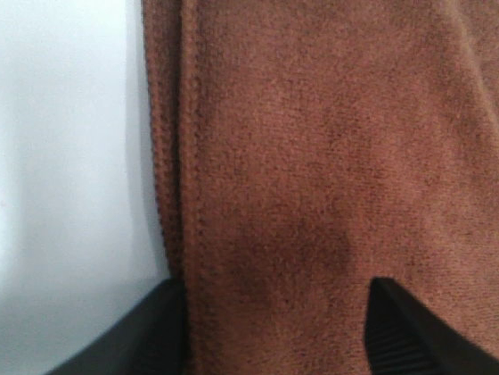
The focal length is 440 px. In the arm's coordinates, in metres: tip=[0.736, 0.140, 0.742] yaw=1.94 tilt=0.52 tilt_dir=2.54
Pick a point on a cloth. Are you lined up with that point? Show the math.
Cloth: pixel (342, 143)
Spot straight below the gripper: (253, 295)
Gap right in the image ≈ 0.034 m
Gap up in the image ≈ 0.047 m
Image right, in the arm's axes = (cos(yaw), sin(yaw)) = (cos(1.94), sin(1.94)) = (-0.361, 0.933)
Image up, in the arm's axes = (-sin(yaw), cos(yaw)) = (-0.933, -0.361)
Move = gap right × image right + gap up × image up = 0.034 × (-0.361, 0.933) + 0.047 × (-0.933, -0.361) = (-0.056, 0.015) m
Goal = tip + move = (0.736, 0.140) + (-0.056, 0.015) = (0.680, 0.155) m
Distance to move = √((-0.056)² + 0.015²) = 0.058 m
Lined up (within 0.02 m)? 0.058 ≥ 0.02, so no
